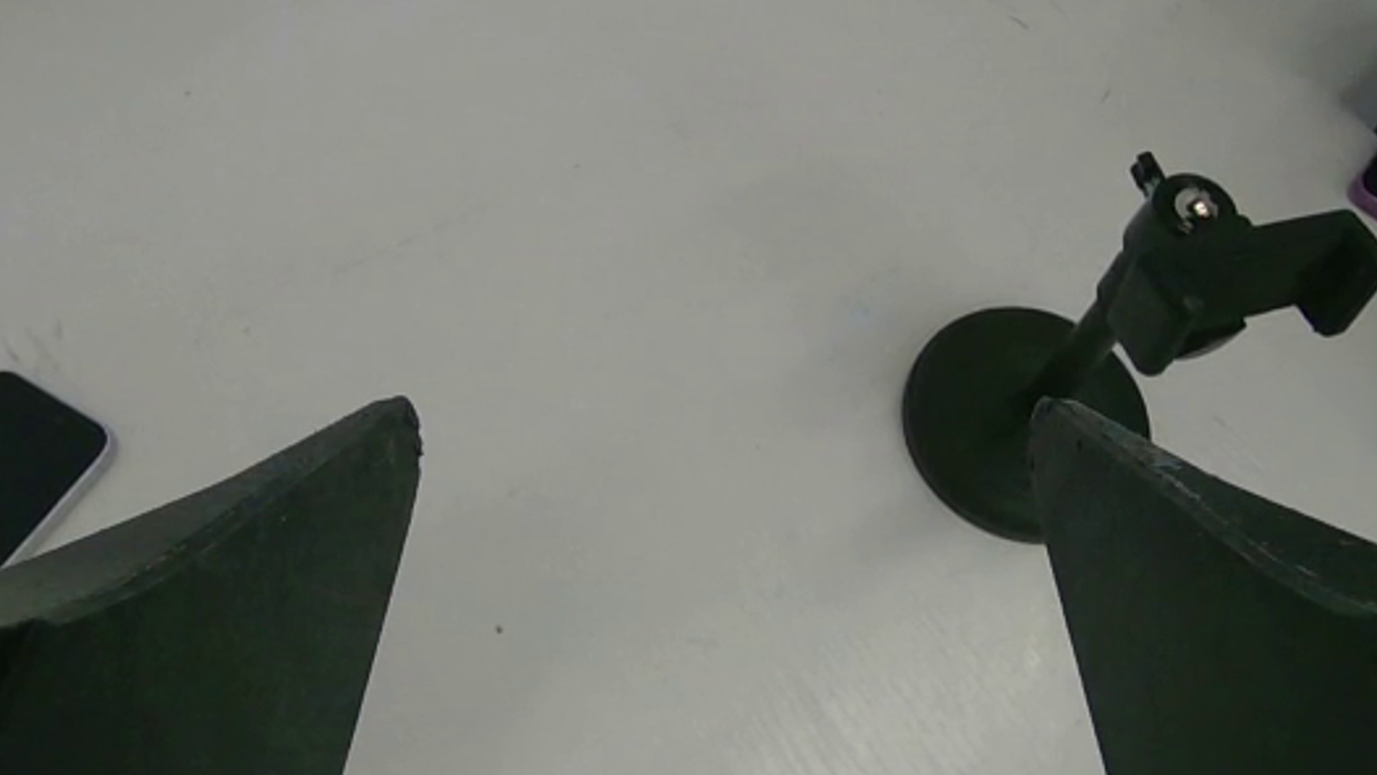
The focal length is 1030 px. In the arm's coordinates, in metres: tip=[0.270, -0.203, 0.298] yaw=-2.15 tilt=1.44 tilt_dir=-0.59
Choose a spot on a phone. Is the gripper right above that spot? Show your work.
Phone: pixel (3, 464)
Where the gripper would land: (680, 738)
Offset right in the image: about -0.281 m
Offset up in the image: about 0.098 m
Image right, in the arm's axes = (cos(yaw), sin(yaw)) = (cos(-2.15), sin(-2.15)) = (-0.547, -0.837)
Image up, in the arm's axes = (-sin(yaw), cos(yaw)) = (0.837, -0.547)
Move = offset right * image right + offset up * image up = -0.281 * (-0.547, -0.837) + 0.098 * (0.837, -0.547) = (0.236, 0.182) m
Target = tip + move = (0.270, -0.203) + (0.236, 0.182) = (0.506, -0.021) m
Distance to move = sqrt(0.236^2 + 0.182^2) = 0.298 m
Lined up (within 0.02 m)? 0.298 >= 0.02, so no
